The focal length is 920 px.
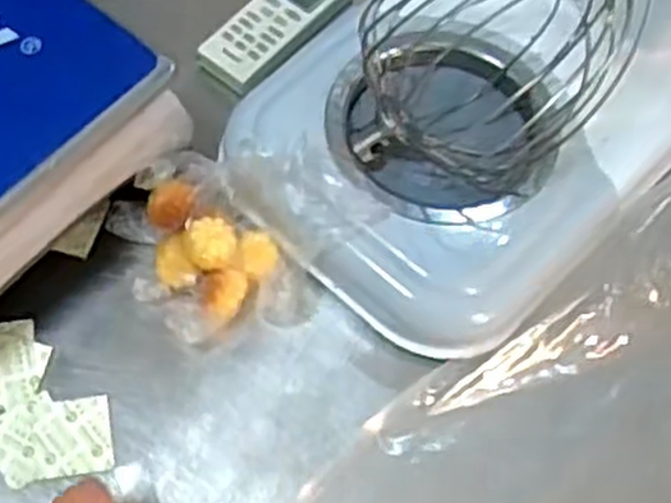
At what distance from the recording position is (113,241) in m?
0.582

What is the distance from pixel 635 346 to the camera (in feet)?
1.846

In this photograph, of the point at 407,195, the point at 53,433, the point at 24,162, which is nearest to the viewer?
the point at 24,162

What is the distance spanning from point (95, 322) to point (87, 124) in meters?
0.135

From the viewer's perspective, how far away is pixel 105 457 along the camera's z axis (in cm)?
51.7

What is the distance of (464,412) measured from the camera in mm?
545

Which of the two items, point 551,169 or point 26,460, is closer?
point 26,460

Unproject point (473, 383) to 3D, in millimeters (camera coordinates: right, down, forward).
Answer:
(79, 77, 551)

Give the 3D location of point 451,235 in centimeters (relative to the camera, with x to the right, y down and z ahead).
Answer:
(6.7, -0.9, 56.0)

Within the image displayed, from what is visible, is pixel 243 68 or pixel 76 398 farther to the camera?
pixel 243 68

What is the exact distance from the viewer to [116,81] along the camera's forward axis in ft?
1.639

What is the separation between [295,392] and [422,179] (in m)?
0.153

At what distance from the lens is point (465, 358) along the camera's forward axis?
0.555m

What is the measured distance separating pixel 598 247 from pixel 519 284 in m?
0.053

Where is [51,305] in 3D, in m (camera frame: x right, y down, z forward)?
(-0.179, 0.034, 0.560)

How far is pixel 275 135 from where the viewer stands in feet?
1.865

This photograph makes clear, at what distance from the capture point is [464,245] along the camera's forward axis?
1.828 feet

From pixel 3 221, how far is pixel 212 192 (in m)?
0.129

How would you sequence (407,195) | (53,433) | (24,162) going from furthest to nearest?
(407,195) → (53,433) → (24,162)

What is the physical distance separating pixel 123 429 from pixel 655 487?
0.994ft

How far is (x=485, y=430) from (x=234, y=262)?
175 millimetres

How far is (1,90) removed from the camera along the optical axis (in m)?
0.491

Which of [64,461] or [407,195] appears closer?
[64,461]
